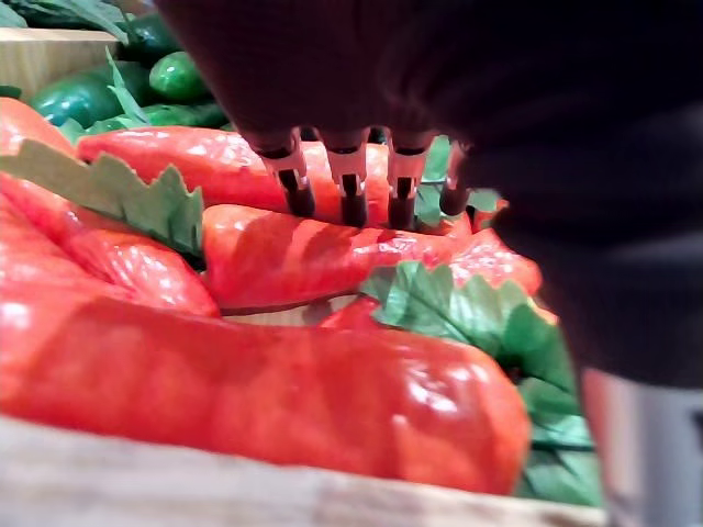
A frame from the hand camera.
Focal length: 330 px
I'd like to know which is nearer the camera: the carrot at (x=330, y=257) or the point at (x=49, y=438).
(A) the carrot at (x=330, y=257) (B) the point at (x=49, y=438)
B

I need to know if the point at (x=36, y=335) is closer than 0.05m to the camera.
(A) Yes (B) No
B

which one closer to camera, the point at (x=420, y=223) or the point at (x=550, y=436)?
(A) the point at (x=420, y=223) (B) the point at (x=550, y=436)
B

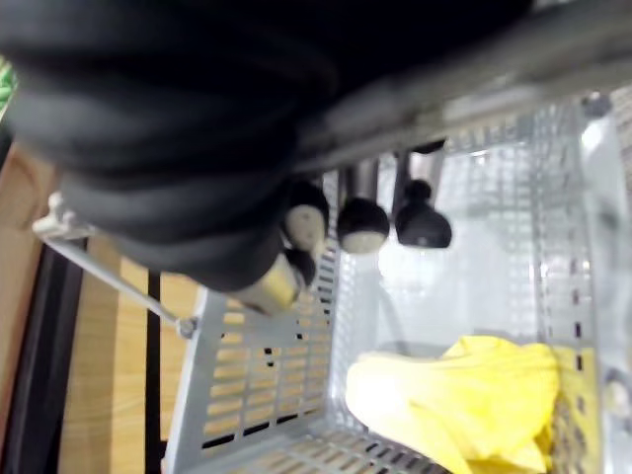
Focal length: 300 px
I'd like to know which is nearer the camera: the point at (x=73, y=124) or the point at (x=423, y=173).
(A) the point at (x=423, y=173) (B) the point at (x=73, y=124)
B

I need to know if the point at (x=586, y=355) is closer than 0.06m to the camera.
(A) Yes (B) No
B

which one closer to camera, the point at (x=345, y=116) or the point at (x=296, y=355)?
(A) the point at (x=345, y=116) (B) the point at (x=296, y=355)
A

